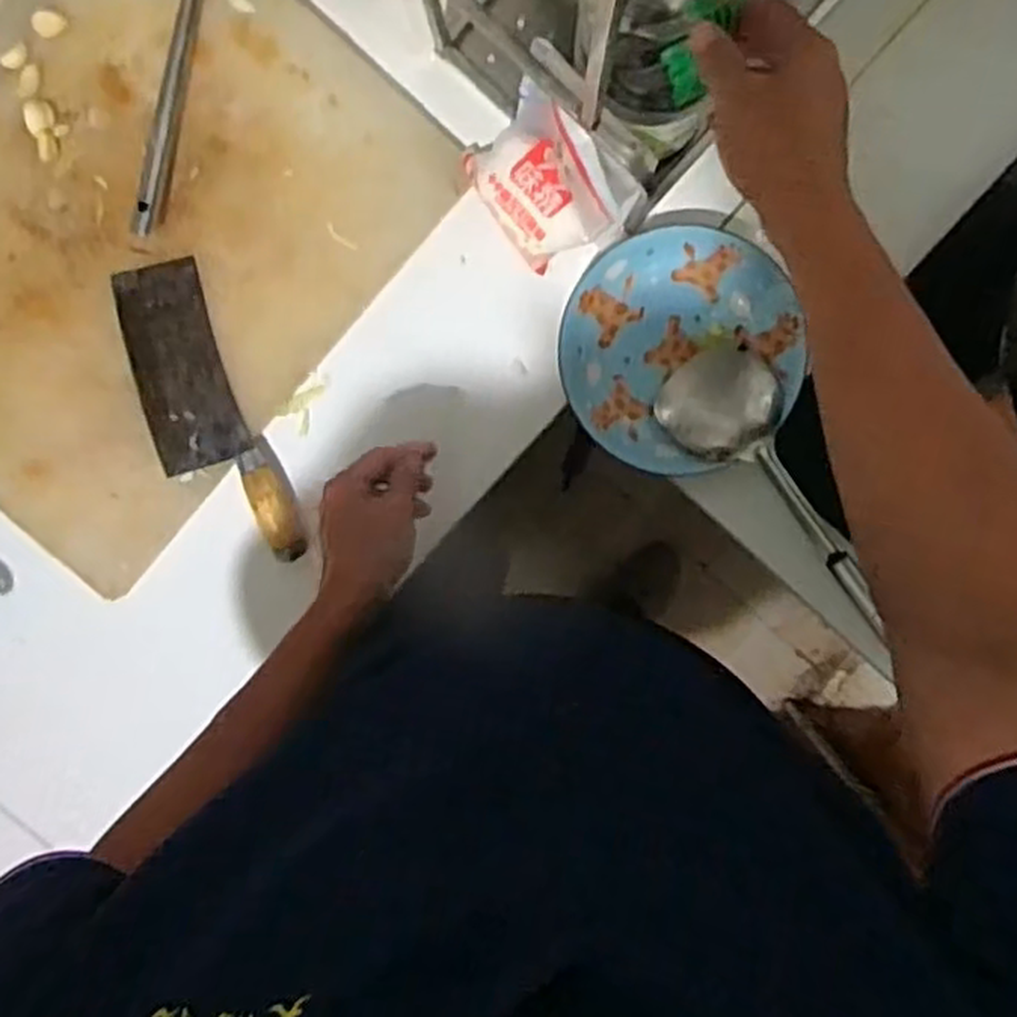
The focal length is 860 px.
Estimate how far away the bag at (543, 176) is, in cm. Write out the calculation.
Endpoints: (510, 121), (620, 231)
Physical span: about 11.7 cm
Span in the image = sqrt((620 - 510)^2 + (231 - 121)^2) = 156 px
Distance = focal length * physical span / span in the image = 860 * 11.7 / 156 = 64.5 cm
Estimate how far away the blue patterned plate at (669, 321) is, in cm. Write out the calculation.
Endpoints: (681, 224), (681, 476)
Physical span: about 20.9 cm
Span in the image = 476 - 224 = 252 px
Distance = focal length * physical span / span in the image = 860 * 20.9 / 252 = 71.3 cm
